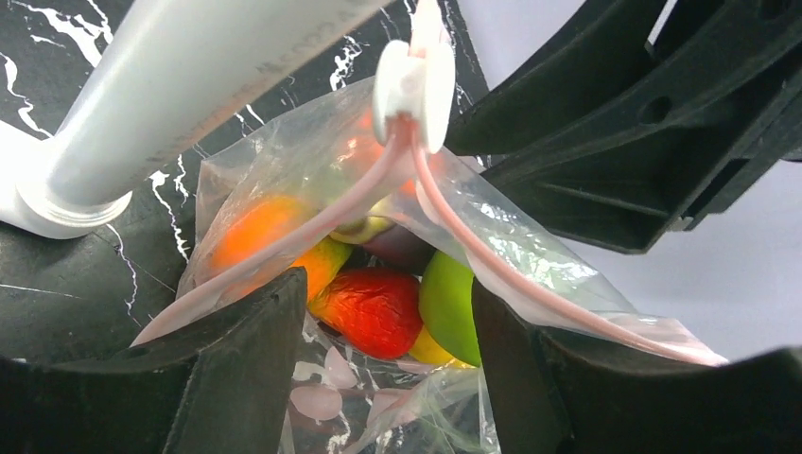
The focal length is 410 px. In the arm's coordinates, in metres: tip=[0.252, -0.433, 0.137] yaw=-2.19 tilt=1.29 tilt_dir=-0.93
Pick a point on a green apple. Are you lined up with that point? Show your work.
Green apple: pixel (444, 306)
Where the gripper would land if it went straight down: (233, 302)
Offset right in the image ≈ 0.068 m
Offset up in the image ≈ -0.003 m
Image right, in the arm's axes = (cos(yaw), sin(yaw)) = (cos(-2.19), sin(-2.19)) = (-0.580, -0.814)
Image up, in the arm's axes = (-sin(yaw), cos(yaw)) = (0.814, -0.580)
Move = offset right * image right + offset up * image up = 0.068 * (-0.580, -0.814) + (-0.003) * (0.814, -0.580) = (-0.042, -0.054) m
Target = tip + move = (0.252, -0.433) + (-0.042, -0.054) = (0.210, -0.487) m
Distance to move = sqrt((-0.042)^2 + (-0.054)^2) = 0.068 m
Lined up (within 0.02 m)? 0.068 >= 0.02, so no
